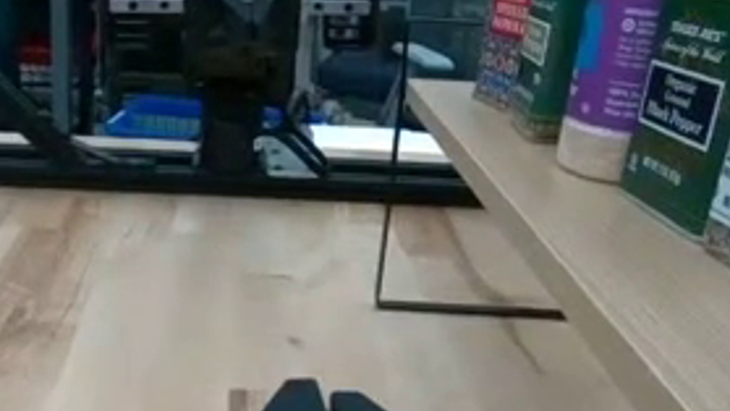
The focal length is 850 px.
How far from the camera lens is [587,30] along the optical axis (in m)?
0.33

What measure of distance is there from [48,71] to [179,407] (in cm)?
270.4

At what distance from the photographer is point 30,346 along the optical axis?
1.495ft

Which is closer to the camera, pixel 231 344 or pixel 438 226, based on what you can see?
pixel 231 344

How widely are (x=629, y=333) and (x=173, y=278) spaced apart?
407mm

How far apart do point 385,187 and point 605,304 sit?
1.799 feet

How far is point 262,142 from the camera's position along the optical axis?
79.8 cm

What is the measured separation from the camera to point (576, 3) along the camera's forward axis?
36.6 centimetres

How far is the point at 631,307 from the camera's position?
0.22m

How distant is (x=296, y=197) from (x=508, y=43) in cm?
34.8

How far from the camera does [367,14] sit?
1.958ft

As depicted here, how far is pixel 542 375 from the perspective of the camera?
0.50m

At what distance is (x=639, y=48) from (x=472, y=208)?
18.30 inches

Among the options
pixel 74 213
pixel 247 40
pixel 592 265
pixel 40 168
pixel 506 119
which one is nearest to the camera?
pixel 592 265

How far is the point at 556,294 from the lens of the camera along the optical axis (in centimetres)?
25.3

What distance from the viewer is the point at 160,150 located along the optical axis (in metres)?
0.78

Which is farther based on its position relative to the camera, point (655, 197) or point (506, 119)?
point (506, 119)

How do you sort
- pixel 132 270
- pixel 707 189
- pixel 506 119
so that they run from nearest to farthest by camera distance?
pixel 707 189 < pixel 506 119 < pixel 132 270

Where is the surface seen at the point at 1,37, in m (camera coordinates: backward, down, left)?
(-2.525, -0.517, 1.117)

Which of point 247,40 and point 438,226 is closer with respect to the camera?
point 247,40

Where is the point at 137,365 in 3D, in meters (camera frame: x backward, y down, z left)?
(-0.451, 0.088, 0.126)

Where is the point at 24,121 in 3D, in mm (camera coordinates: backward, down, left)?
(-703, -72, 292)

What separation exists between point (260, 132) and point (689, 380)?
61.0cm
